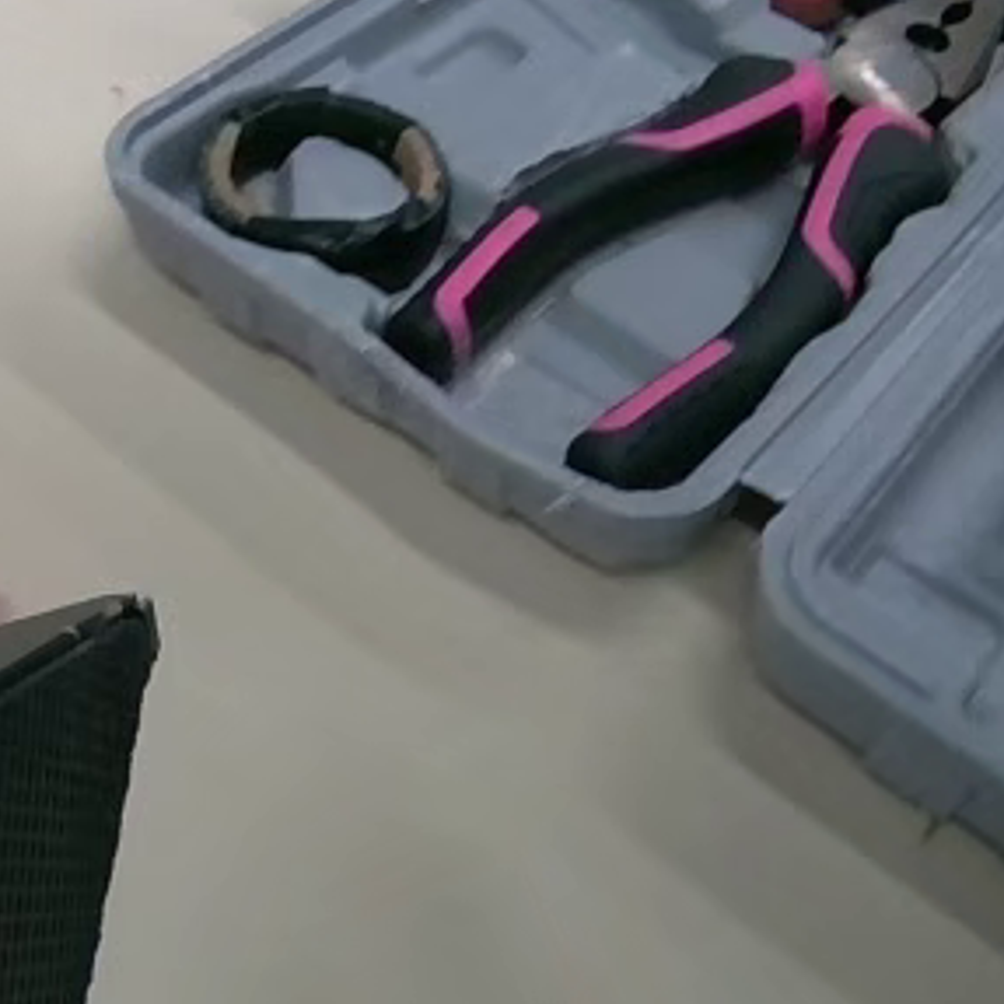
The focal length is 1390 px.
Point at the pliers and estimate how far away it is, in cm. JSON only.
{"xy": [869, 103], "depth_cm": 25.9}
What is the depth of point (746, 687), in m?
0.205
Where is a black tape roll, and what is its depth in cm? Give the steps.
Position in the image: (386, 250)
Opposite edges: (212, 135), (446, 219)
Size in the image = √((446 - 212)² + (219 - 135)²) = 249 px
Real size ≈ 4.5 cm
Distance = focal length × real size / size in the image = 1390 × 4.5 / 249 = 25.1 cm
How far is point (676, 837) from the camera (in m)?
0.192
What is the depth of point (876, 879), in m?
0.189
